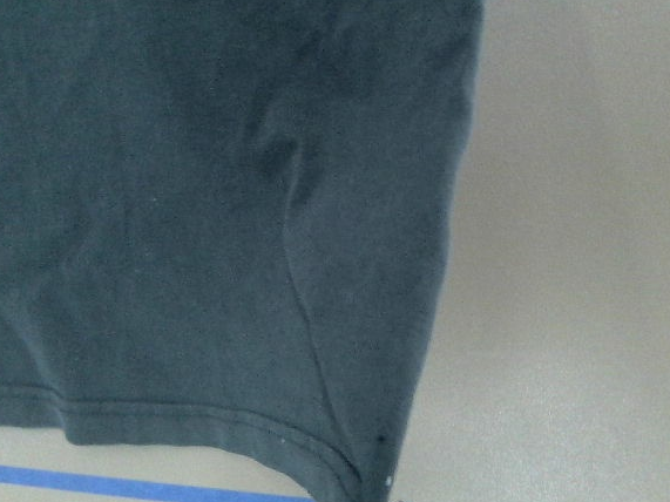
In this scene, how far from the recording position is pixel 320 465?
22.2cm

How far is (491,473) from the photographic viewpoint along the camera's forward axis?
9.33 inches

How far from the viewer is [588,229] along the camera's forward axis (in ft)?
0.694

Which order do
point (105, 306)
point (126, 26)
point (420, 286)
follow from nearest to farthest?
point (420, 286) < point (126, 26) < point (105, 306)

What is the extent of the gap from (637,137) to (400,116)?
8.8 centimetres

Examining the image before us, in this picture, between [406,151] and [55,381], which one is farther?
[55,381]

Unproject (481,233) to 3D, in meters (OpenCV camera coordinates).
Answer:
(0.059, -0.007, 0.218)

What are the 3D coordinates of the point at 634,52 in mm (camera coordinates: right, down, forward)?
(108, -72, 197)

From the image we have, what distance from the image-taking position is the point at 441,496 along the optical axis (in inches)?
9.55

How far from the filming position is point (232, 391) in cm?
24.4

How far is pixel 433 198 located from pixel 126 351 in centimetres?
15.5

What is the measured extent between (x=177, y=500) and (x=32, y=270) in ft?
0.425

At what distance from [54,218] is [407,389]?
0.569 ft

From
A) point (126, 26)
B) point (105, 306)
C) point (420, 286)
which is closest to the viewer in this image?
point (420, 286)

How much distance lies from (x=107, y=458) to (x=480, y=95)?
0.784 feet

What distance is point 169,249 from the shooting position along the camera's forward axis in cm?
23.6

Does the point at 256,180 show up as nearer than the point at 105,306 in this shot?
Yes

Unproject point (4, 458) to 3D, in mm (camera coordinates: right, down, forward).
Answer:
(-169, 106, 274)

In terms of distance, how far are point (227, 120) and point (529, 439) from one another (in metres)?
0.184

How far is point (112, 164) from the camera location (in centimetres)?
23.3

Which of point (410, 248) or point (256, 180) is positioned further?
point (256, 180)

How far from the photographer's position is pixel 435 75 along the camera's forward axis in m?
0.205

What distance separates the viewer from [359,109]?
0.698 ft
